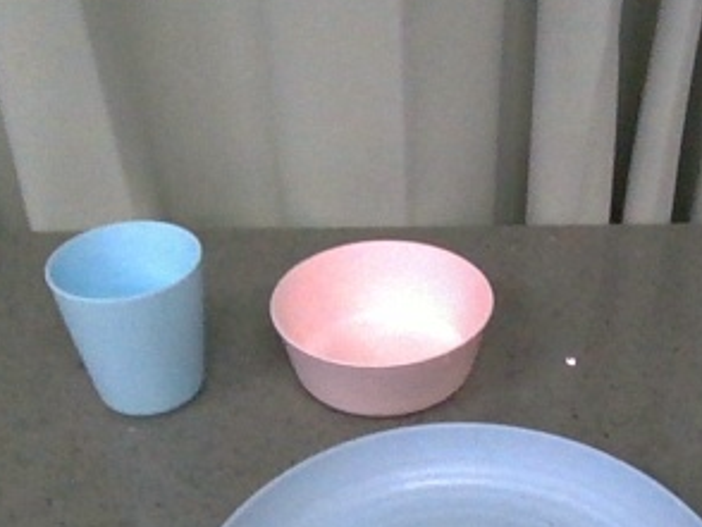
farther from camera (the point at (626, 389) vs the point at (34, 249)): the point at (34, 249)
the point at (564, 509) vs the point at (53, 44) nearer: the point at (564, 509)
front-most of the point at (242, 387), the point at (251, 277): the point at (242, 387)
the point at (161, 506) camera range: 45 cm
